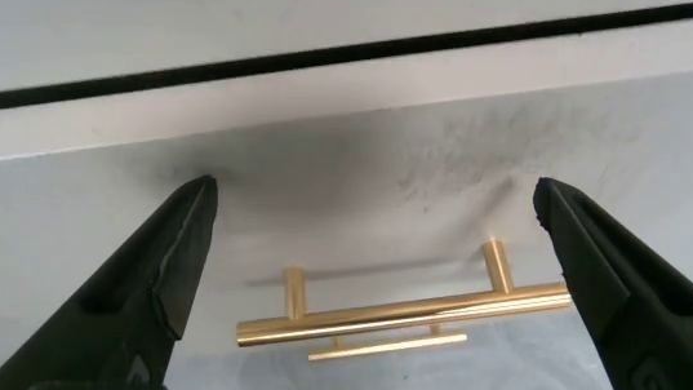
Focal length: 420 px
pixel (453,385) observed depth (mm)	584
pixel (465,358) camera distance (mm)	597
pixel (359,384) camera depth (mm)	601
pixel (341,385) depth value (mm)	604
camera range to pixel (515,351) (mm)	593
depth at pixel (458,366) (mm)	594
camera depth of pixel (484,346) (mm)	601
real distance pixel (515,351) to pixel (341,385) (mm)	252
